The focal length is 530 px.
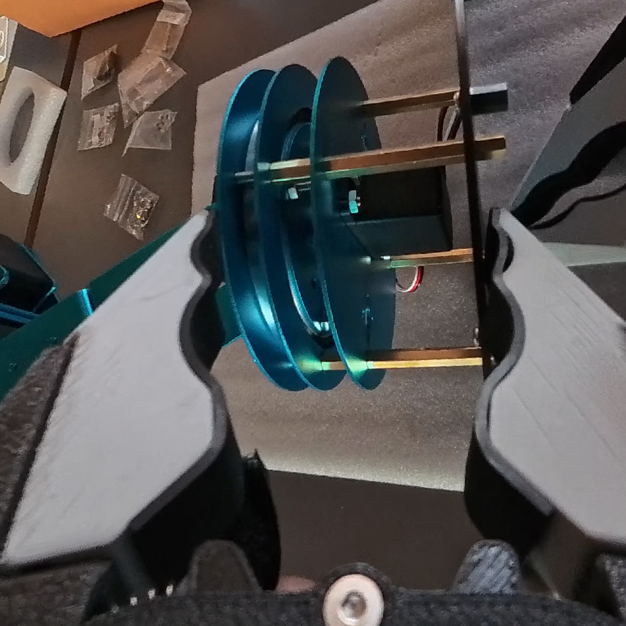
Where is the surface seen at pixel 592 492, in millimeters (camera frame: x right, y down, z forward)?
(36, 22, 66)

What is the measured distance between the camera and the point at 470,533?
0.251 meters

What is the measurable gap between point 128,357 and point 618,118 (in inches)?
6.62

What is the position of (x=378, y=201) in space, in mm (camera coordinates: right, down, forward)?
(20, -33, 153)

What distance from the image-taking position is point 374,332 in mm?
171

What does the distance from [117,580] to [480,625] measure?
0.040m

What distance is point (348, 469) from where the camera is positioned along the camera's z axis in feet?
0.966

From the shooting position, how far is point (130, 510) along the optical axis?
0.069 m

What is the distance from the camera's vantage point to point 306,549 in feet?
1.023

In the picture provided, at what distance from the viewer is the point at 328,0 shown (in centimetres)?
34.0

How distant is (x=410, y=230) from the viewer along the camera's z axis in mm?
155

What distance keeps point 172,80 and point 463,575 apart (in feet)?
1.516

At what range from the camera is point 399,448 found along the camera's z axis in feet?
0.904

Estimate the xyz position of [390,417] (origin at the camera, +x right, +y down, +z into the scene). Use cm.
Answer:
(4.3, 5.3, 28.0)

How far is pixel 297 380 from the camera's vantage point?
16.7 cm
